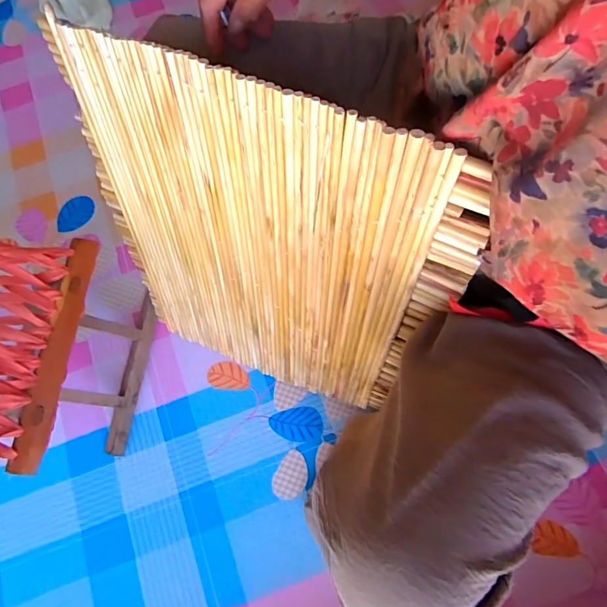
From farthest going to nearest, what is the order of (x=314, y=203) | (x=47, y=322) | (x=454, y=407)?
(x=47, y=322)
(x=314, y=203)
(x=454, y=407)

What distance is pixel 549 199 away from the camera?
0.214 m

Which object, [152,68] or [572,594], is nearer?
[152,68]

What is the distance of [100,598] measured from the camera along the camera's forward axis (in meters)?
0.591

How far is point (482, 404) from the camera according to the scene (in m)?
0.295

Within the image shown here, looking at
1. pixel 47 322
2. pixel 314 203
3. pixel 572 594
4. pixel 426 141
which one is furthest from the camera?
pixel 572 594

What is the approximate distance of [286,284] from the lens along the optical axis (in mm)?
468

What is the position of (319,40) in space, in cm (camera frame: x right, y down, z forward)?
(1.5, -25.4, 37.3)

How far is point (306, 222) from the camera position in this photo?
1.215 ft

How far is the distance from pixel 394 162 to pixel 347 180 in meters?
0.043

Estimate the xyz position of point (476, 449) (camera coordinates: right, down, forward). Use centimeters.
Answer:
(11.4, 9.6, 27.7)

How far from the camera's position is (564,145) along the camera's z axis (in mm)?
195

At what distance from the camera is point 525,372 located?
306mm

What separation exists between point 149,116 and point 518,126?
0.305 metres

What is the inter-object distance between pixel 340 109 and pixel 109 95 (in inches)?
9.41

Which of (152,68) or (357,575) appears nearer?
(357,575)

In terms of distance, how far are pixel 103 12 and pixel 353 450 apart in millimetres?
1125

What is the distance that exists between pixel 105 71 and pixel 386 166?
0.884 feet

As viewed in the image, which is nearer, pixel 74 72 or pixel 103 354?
pixel 74 72

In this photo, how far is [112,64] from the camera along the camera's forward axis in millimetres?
327

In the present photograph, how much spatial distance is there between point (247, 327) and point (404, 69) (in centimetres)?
38.2

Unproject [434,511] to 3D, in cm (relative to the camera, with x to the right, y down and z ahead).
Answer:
(8.0, 12.8, 25.8)

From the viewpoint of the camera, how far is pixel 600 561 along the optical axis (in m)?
0.627
